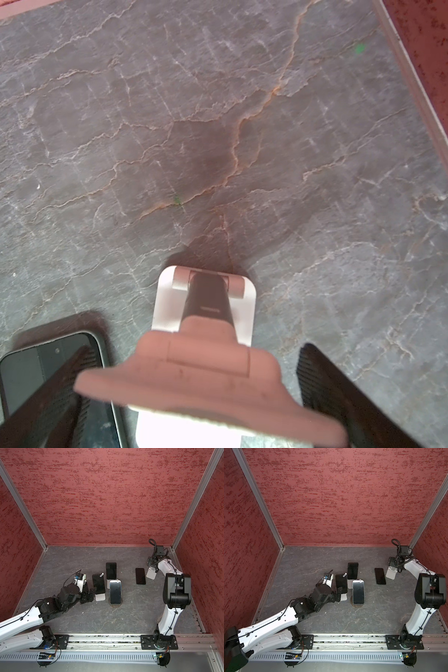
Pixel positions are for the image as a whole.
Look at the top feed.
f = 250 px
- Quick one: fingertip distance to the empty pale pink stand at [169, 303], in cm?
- ~7.9 cm
